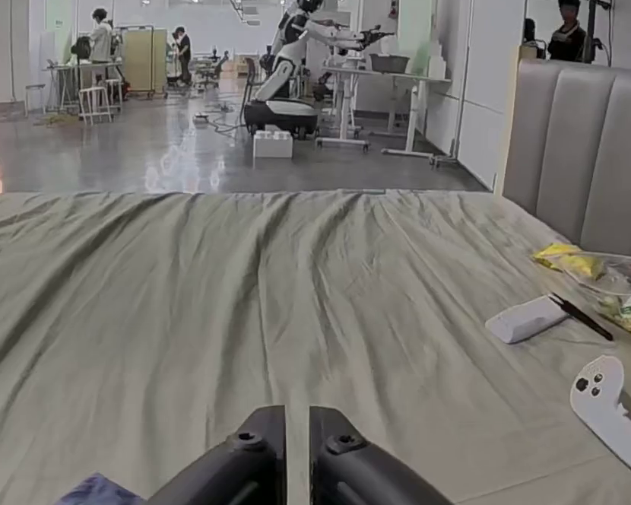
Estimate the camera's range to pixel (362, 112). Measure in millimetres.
5288 millimetres
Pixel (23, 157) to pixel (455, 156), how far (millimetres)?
4011 millimetres
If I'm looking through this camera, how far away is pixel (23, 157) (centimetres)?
349.3 centimetres
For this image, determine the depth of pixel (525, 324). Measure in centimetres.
49.6 centimetres
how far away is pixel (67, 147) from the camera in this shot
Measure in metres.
3.808 metres
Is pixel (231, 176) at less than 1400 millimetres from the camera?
No
